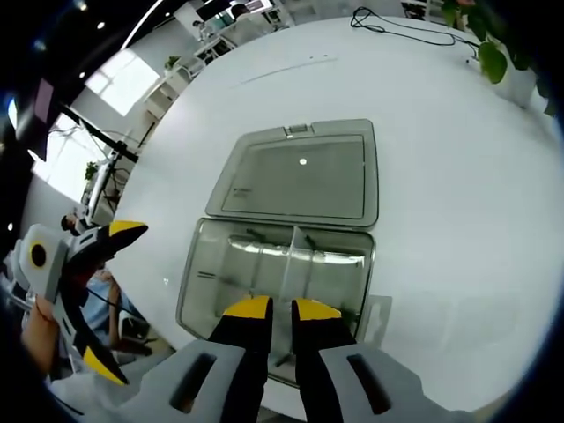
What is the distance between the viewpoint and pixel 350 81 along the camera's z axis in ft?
0.76

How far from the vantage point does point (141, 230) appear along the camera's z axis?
151 millimetres

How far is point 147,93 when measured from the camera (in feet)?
9.85

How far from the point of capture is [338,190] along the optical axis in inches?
5.90

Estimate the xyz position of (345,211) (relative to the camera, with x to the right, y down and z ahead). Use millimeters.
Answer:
(48, -4, 138)

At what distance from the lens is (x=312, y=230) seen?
0.13 metres

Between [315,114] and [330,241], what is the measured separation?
0.605 ft

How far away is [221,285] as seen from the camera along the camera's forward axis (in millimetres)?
190

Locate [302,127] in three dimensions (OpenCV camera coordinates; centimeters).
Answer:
(2.2, -9.7, 18.7)

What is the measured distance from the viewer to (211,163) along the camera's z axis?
0.28 meters

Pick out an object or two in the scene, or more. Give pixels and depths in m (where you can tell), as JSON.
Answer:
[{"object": "clear strip", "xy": [300, 254]}, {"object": "box", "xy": [211, 273], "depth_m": 0.187}]

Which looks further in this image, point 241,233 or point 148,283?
point 148,283

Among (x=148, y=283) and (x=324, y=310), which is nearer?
(x=324, y=310)

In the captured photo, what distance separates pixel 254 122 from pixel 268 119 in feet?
0.09

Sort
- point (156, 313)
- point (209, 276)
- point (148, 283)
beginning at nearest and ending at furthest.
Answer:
point (209, 276) < point (156, 313) < point (148, 283)

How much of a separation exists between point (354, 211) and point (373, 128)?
8.9 centimetres

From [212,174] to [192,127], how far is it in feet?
0.76

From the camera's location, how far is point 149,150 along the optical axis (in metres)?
0.52
